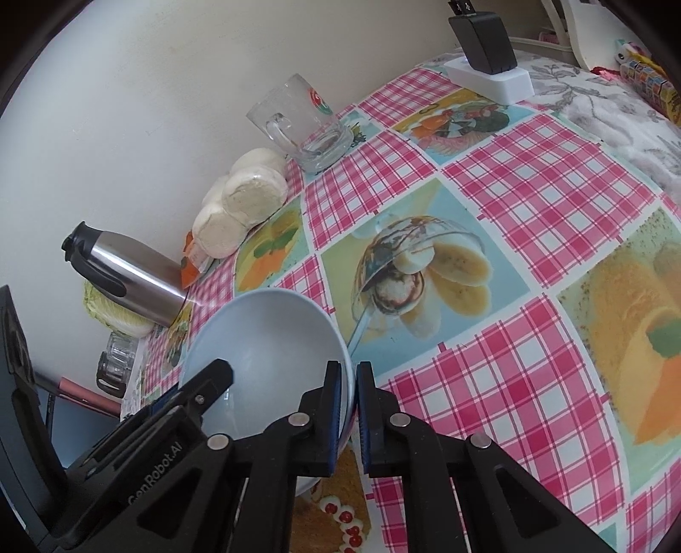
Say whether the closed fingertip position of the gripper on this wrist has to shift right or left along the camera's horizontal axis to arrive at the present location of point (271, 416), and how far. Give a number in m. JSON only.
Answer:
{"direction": "left", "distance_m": 0.046}

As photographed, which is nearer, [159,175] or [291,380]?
[291,380]

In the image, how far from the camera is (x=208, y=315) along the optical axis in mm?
306

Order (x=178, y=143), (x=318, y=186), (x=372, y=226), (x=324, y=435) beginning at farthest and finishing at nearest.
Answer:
(x=178, y=143) → (x=318, y=186) → (x=372, y=226) → (x=324, y=435)

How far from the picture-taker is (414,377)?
0.421 ft

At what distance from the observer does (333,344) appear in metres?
0.125

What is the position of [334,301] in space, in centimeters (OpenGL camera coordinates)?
(-0.8, -0.1, -18.5)

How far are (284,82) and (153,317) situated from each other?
17.72 inches

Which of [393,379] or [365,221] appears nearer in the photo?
[393,379]

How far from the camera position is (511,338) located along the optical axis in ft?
0.347

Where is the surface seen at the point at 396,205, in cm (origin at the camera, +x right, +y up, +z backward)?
(3.8, 7.2, -18.6)

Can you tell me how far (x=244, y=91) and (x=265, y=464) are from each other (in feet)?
1.671

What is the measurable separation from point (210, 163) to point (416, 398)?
519mm

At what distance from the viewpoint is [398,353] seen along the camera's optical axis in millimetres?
140

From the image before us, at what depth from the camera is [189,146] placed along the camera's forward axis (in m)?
0.366

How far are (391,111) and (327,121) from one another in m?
0.086

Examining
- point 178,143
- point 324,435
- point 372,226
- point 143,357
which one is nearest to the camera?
point 324,435

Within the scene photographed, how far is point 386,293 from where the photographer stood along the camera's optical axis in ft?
0.530

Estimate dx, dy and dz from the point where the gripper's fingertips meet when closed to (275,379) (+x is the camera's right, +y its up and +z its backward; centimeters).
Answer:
(-4.4, -1.2, -2.1)

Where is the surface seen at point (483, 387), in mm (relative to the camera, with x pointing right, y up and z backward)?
(64, -41, -105)

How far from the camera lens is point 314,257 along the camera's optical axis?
0.219 m

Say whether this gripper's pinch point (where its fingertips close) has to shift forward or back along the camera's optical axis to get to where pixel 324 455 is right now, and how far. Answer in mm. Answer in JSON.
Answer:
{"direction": "back", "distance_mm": 66}

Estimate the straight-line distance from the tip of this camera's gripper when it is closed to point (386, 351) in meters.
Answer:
0.028

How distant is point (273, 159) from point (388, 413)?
32.6 cm

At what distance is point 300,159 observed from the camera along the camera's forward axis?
0.282 meters

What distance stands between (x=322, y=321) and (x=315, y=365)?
0.026m

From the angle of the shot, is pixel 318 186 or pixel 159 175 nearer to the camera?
pixel 318 186
